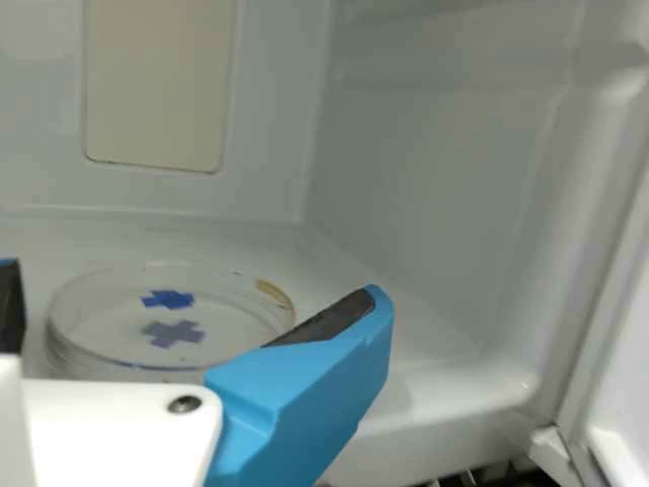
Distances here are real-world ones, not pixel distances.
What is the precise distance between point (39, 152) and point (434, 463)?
33.1cm

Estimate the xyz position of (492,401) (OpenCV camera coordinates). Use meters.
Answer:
(0.071, 0.069, 0.194)

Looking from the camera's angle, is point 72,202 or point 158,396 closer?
point 158,396

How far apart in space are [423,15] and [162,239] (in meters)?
0.233

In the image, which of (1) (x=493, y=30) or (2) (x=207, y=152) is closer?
(1) (x=493, y=30)

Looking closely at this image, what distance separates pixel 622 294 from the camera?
0.170m

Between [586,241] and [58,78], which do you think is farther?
[58,78]

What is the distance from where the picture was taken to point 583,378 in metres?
0.192

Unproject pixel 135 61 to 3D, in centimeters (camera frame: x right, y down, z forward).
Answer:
(-14.3, -13.5, 33.1)

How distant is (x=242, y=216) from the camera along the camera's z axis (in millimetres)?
400

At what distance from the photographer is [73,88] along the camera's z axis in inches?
12.66

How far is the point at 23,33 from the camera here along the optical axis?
30.1cm

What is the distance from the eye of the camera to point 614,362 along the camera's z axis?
16.1 centimetres

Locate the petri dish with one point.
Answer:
(171, 340)

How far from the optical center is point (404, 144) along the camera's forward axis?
287 mm

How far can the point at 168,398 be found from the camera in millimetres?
67

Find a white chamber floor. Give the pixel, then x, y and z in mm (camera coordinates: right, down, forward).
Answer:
(244,245), at (-66, 1, 349)

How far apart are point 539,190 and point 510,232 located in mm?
24

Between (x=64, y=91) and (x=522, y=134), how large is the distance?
307 millimetres
